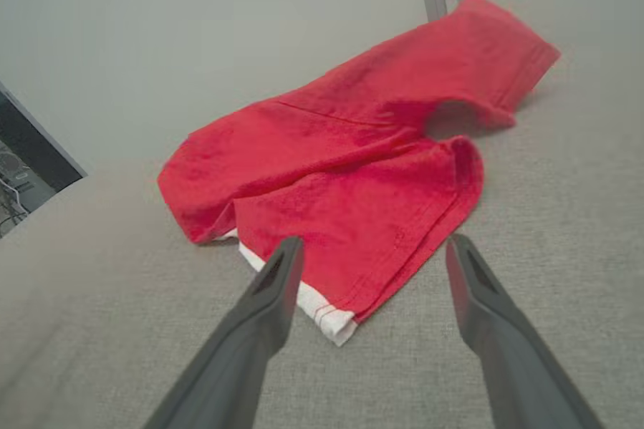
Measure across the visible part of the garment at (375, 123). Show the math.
Physical size: about 25.5 cm
Endpoints: (249, 262), (487, 1)
Size in pixels = sqrt((487 - 249)^2 + (262 - 1)^2) = 353 px
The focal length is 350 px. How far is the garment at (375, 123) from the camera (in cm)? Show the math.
Depth = focal length * physical size / size in pixels = 350 * 25.5 / 353 = 25.3 cm
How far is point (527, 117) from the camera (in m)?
0.266
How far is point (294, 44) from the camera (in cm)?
65.6
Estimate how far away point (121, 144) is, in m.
0.865
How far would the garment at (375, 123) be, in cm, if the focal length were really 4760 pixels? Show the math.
Depth = focal length * physical size / size in pixels = 4760 * 25.5 / 353 = 343.9 cm
